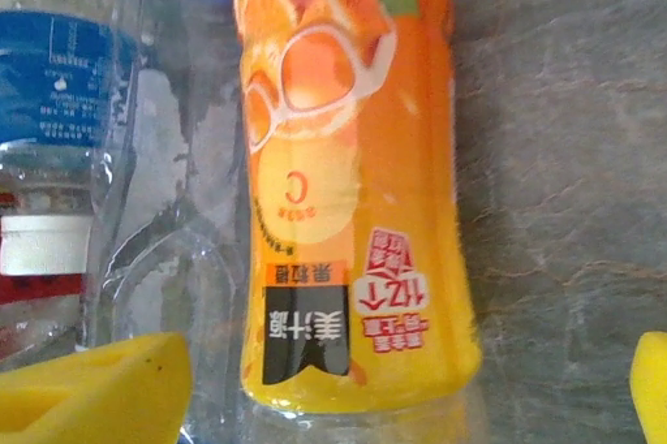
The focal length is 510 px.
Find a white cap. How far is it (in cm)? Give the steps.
Location: (41, 244)
Endpoints: (46, 215), (46, 275)
Size in the image = 275 - 215 = 60 px
Actual size ≈ 2.1 cm
Distance from the camera = focal length · actual size / size in the image = 510 · 2.1 / 60 = 17.9 cm
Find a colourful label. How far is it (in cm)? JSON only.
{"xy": [361, 315], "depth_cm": 11.0}
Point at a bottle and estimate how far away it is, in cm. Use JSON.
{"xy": [171, 224], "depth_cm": 17.9}
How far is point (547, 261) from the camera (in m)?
0.15
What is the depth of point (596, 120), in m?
0.15
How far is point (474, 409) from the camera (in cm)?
15.4
